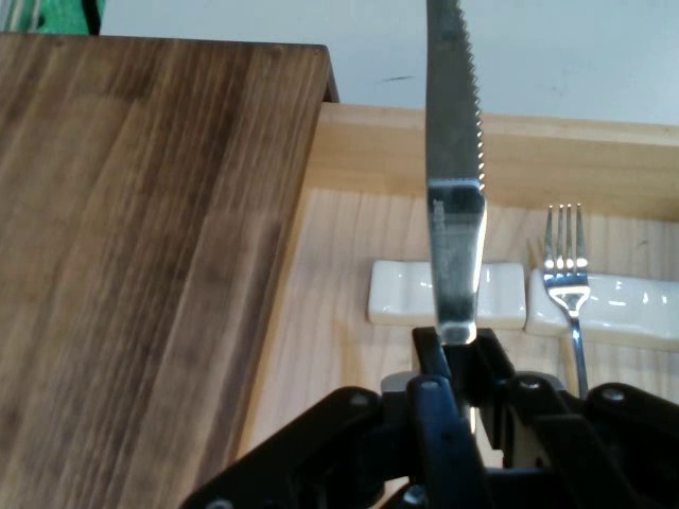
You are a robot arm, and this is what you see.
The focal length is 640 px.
Operator: Looking at this photo, would you say the silver fork @ <568, 266> is nearer to the camera than the table knife @ <455, 171>? (yes/no)
Robot: no
Operator: What's the distance from my viewpoint to point <40, 393>? Reply in plain English.
Robot: Looks like 0.354 meters.
Operator: what is distance of point <560, 340> to the camera
Reply in plain English.
Robot: Maybe 0.428 meters.
Operator: What is the Euclidean distance between the silver fork @ <568, 266> and the table knife @ <455, 171>? Reply in plain English.
Robot: About 0.293 meters apart.
Operator: Need depth of point <328, 186> from the camera. Reply in plain English.
Robot: Point <328, 186> sits about 0.500 meters away.
Operator: Depth estimate for point <62, 112>, please. Reply in plain English.
Robot: Approximately 0.433 meters.
Operator: Tell me the distance from the viewpoint to point <211, 41>. Reply in plain English.
Robot: About 0.440 meters from the camera.
